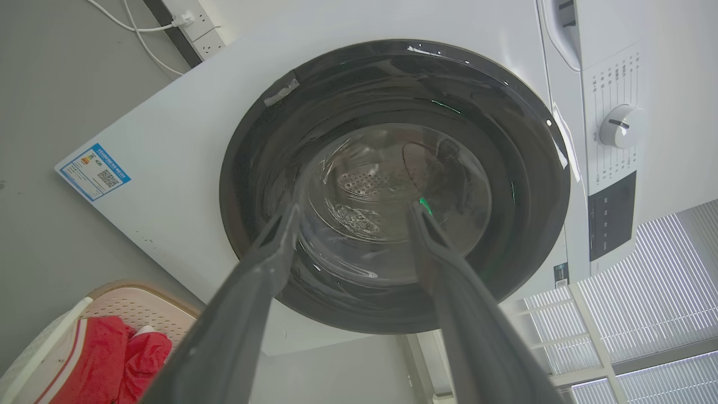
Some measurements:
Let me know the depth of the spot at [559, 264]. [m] Roughly 0.522 m.
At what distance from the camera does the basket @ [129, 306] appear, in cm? Roughly 40.3 cm.
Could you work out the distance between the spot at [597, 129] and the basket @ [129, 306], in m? Roughly 0.731 m in a straight line.
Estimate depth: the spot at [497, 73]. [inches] Its depth is about 11.8 in.
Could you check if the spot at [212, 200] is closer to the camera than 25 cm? No.
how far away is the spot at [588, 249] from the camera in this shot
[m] Approximately 0.510 m.
